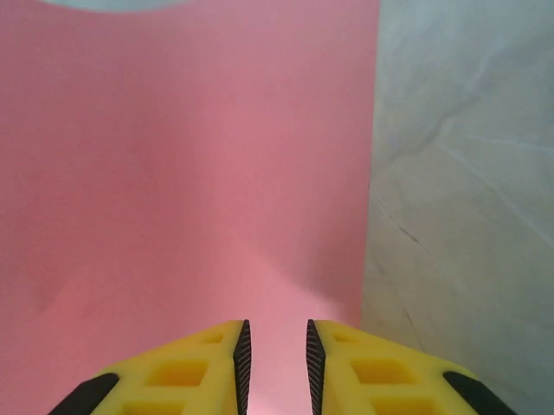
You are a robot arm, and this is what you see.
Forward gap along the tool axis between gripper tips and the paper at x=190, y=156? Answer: Approximately 0.029 meters.
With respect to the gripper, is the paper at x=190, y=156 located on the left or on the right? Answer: Left, I think.
